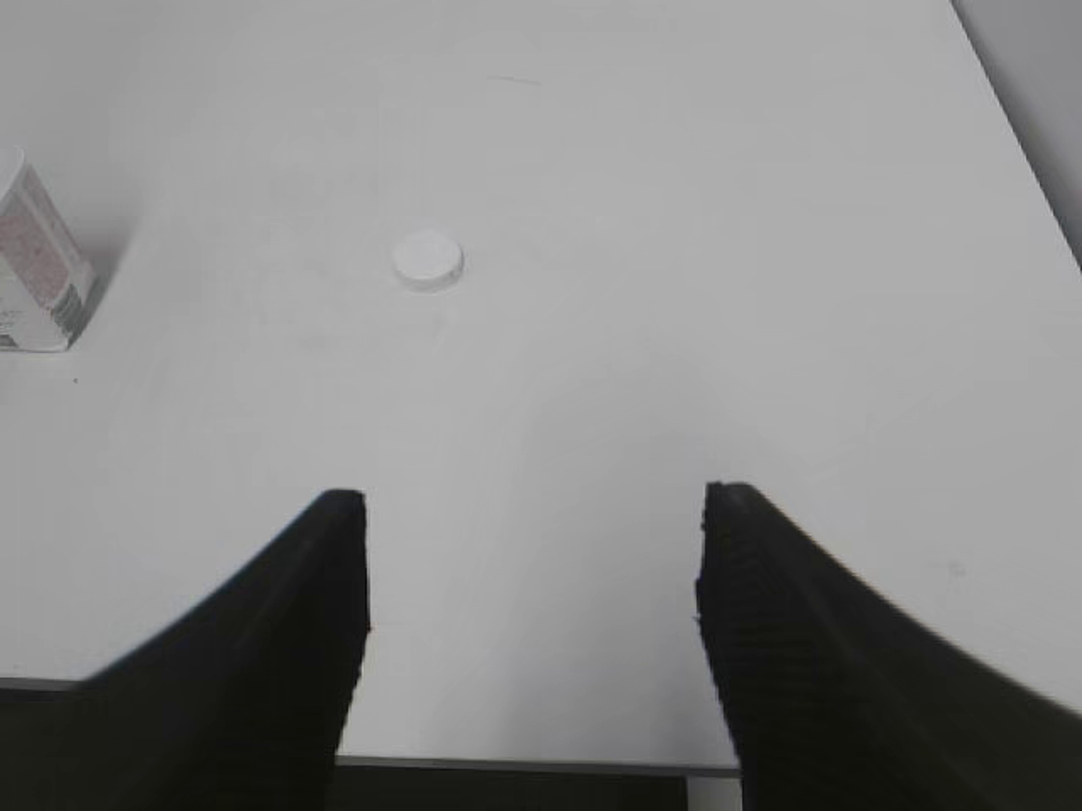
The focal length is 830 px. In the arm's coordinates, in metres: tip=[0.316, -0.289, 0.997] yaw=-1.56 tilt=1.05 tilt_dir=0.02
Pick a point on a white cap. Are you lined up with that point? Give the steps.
White cap: at (430, 261)
Spot straight below the gripper: (532, 805)
Offset right in the image ≈ -0.056 m
Offset up in the image ≈ 0.274 m
Image right, in the arm's axes = (cos(yaw), sin(yaw)) = (cos(-1.56), sin(-1.56)) = (0.011, -1.000)
Image up, in the arm's axes = (-sin(yaw), cos(yaw)) = (1.000, 0.011)
Move = offset right · image right + offset up · image up = -0.056 · (0.011, -1.000) + 0.274 · (1.000, 0.011) = (0.273, 0.059) m
Target = tip + move = (0.316, -0.289) + (0.273, 0.059) = (0.589, -0.230) m
Distance to move = √(0.273² + 0.059²) = 0.279 m
Lined up (within 0.02 m)? 0.279 ≥ 0.02, so no
